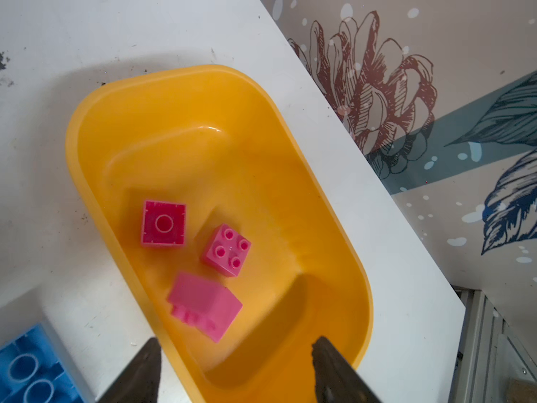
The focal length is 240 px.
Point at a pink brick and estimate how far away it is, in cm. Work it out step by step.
Pixel: (207, 306)
Edge pixels: (174, 285), (231, 322)
Size in pixels = sqrt((231 - 174)^2 + (322 - 285)^2) = 68 px
Actual size: about 4.9 cm
Depth = focal length * actual size / size in pixels = 240 * 4.9 / 68 = 17.3 cm
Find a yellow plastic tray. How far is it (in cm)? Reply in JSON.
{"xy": [183, 135], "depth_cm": 23.1}
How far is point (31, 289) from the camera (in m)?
0.16
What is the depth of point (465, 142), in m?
0.33
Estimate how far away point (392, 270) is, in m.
0.33
